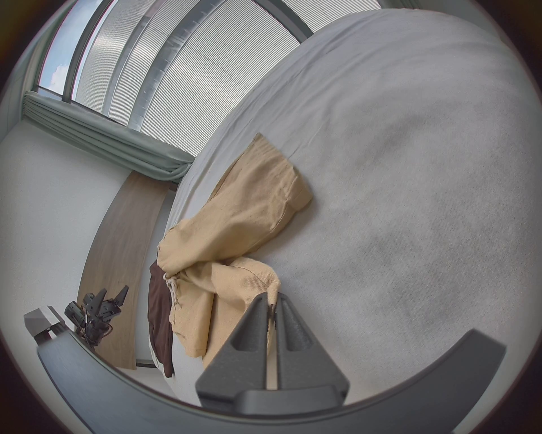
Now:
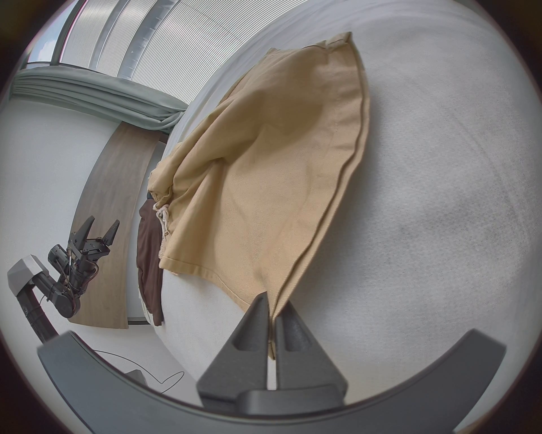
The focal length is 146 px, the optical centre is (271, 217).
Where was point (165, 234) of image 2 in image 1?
[174, 303]
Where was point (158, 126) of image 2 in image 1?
[167, 177]
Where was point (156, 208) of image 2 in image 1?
[165, 278]
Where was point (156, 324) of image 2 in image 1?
[166, 375]
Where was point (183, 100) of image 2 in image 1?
[191, 152]
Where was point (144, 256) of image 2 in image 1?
[155, 314]
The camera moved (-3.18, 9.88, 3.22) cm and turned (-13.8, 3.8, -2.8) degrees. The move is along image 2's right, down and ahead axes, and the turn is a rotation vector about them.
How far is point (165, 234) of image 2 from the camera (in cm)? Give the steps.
Same point in image 1: (174, 303)
Lens distortion: too large to triangulate
Estimated depth ≈ 31.4 cm
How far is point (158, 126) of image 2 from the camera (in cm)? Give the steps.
Same point in image 1: (167, 177)
Lens distortion: too large to triangulate
Estimated depth ≈ 88.5 cm
